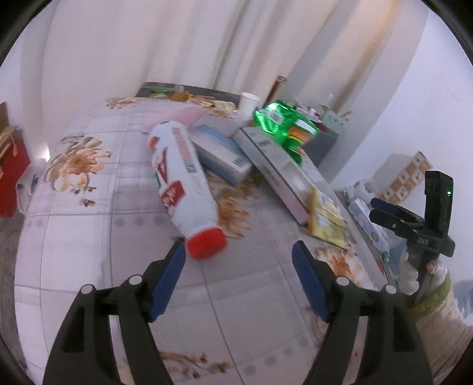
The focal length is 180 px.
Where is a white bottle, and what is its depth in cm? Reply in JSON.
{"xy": [180, 181], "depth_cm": 18.8}
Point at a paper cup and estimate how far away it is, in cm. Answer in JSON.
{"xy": [248, 102], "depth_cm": 59.7}
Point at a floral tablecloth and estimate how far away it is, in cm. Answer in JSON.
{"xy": [89, 231], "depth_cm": 16.0}
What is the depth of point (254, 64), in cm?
77.3
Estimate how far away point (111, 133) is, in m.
0.278
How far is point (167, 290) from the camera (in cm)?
7.8
